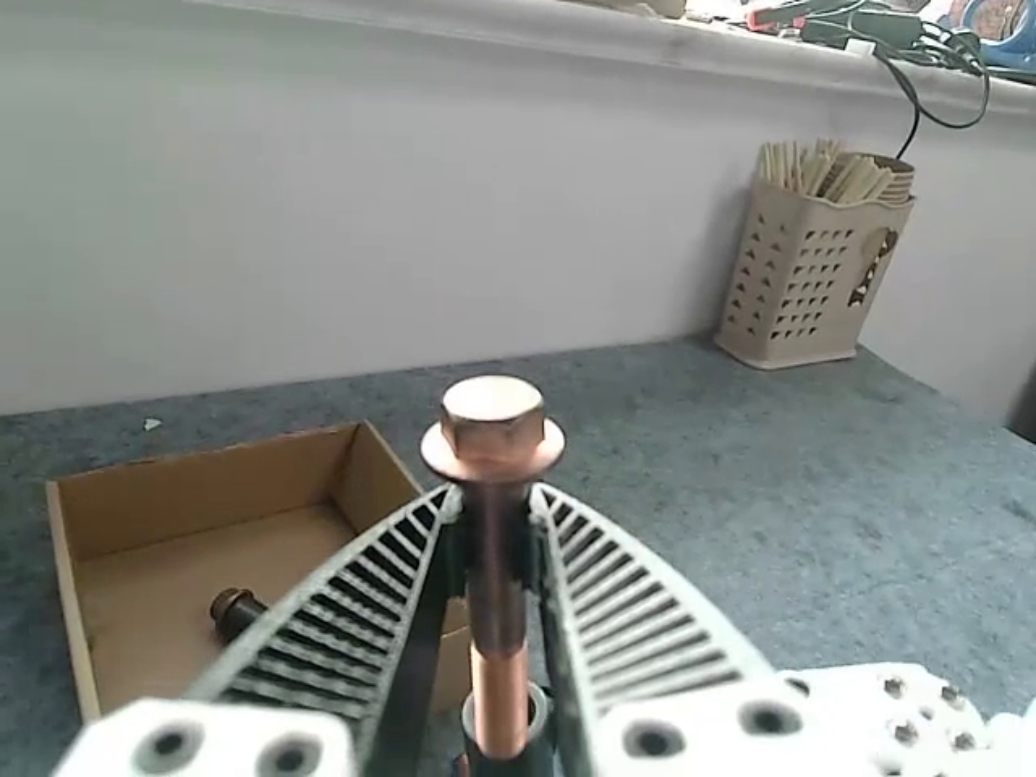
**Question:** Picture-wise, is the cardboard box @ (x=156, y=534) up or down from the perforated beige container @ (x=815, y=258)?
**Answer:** down

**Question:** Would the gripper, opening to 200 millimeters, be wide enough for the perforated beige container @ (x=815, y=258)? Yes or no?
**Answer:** yes

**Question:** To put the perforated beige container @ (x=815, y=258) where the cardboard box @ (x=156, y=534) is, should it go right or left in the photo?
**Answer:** left

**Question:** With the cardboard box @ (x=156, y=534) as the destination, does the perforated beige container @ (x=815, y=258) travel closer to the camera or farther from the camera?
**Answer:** closer

